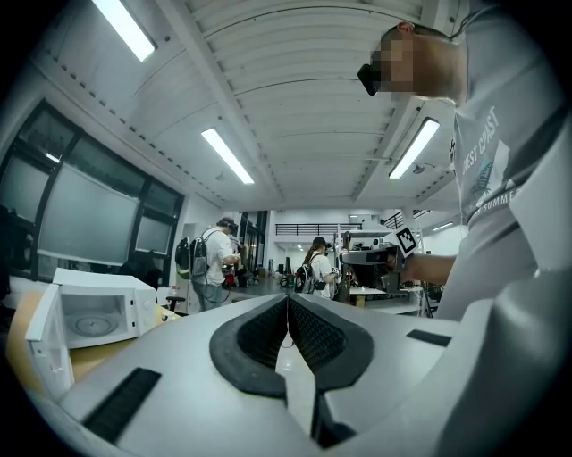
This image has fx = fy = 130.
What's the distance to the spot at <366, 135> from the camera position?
approx. 155.4 cm
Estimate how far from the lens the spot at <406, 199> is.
approx. 302.6 cm
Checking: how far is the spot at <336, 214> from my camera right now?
approx. 564.5 cm
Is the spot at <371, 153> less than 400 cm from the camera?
yes
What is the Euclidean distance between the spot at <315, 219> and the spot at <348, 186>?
approx. 279.3 cm
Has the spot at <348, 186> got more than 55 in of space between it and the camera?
yes
